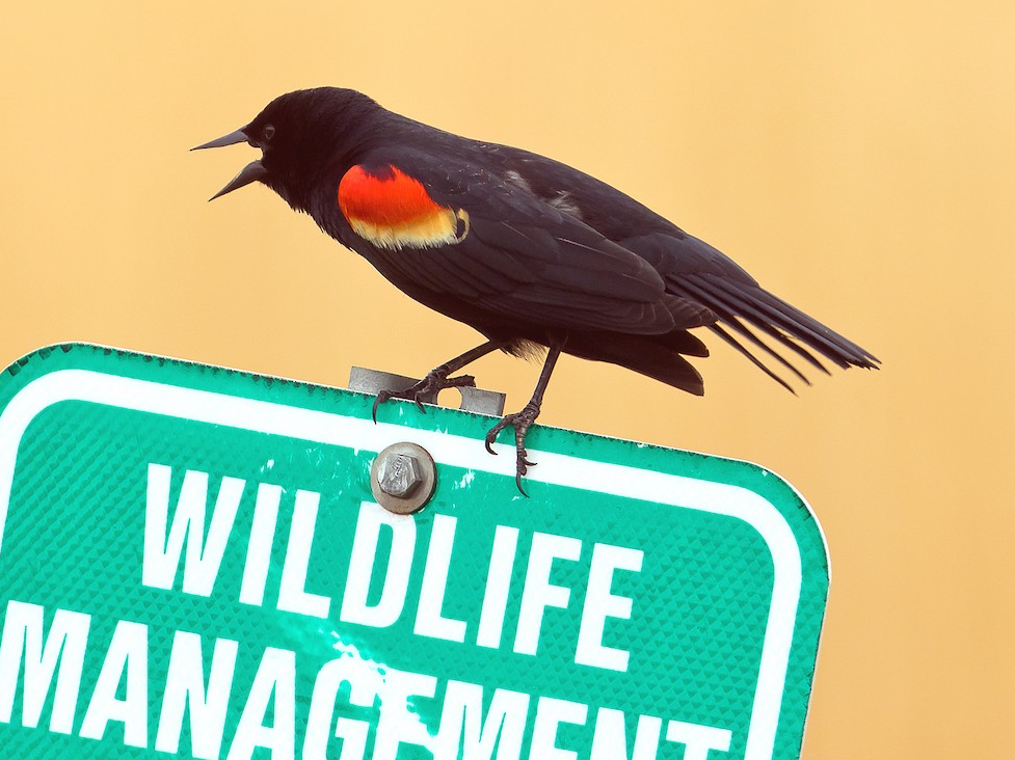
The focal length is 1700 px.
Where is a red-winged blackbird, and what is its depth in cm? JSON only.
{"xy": [516, 247], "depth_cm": 50.8}
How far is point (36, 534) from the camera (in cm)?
42.1
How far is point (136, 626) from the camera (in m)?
0.415
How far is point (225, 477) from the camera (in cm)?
41.9
